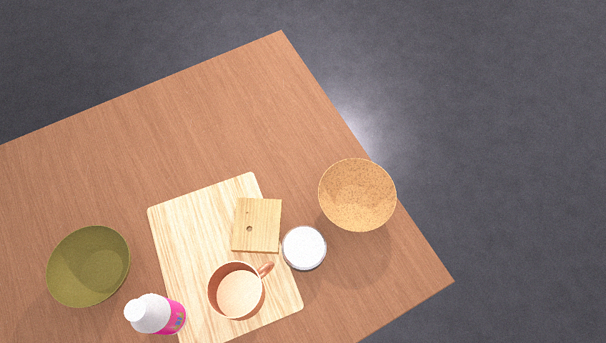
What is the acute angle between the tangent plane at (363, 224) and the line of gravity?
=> 40 deg.
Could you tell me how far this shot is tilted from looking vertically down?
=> 24 deg.
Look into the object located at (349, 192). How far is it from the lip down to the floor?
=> 50mm.
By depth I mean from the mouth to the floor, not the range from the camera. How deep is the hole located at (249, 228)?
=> 10mm.
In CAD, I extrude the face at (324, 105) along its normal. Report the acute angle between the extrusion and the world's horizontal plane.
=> 90 deg.
